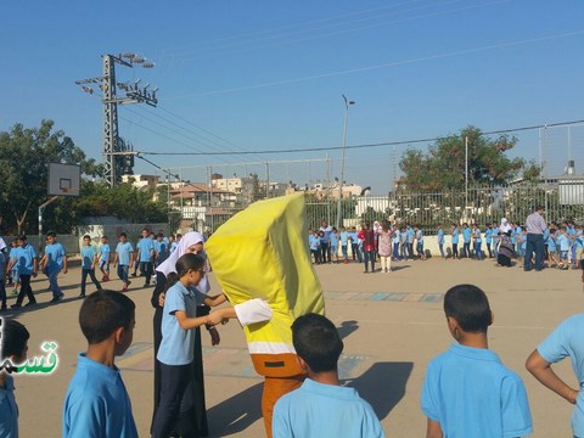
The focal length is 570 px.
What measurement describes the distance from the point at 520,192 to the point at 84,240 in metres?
17.1

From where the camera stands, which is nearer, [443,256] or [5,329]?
[5,329]

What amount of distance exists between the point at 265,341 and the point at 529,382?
3954 mm

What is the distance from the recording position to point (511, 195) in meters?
23.8

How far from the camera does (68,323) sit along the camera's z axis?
10.9 metres

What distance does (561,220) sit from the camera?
23157mm

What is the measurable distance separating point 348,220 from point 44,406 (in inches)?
879

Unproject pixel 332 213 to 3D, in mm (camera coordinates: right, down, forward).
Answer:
(1903, -256, 27124)

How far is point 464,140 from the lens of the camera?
111 feet

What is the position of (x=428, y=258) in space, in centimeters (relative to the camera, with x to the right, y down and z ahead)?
(577, 167, 2464)

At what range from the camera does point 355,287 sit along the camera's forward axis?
50.7 ft

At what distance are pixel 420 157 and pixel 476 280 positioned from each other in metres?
20.6

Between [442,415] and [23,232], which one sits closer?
[442,415]

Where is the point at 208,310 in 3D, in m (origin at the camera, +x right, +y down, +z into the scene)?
(-0.80, 0.88, 5.45)

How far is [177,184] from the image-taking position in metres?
38.5

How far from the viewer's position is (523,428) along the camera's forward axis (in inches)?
102

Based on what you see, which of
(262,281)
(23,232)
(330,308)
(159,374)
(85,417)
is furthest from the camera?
(23,232)

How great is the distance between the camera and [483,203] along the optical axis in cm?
2406

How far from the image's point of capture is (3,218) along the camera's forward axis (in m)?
28.7

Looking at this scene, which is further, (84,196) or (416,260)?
(84,196)

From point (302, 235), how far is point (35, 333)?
288 inches

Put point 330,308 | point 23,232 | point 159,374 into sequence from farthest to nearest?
1. point 23,232
2. point 330,308
3. point 159,374

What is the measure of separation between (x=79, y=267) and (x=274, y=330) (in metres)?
22.9
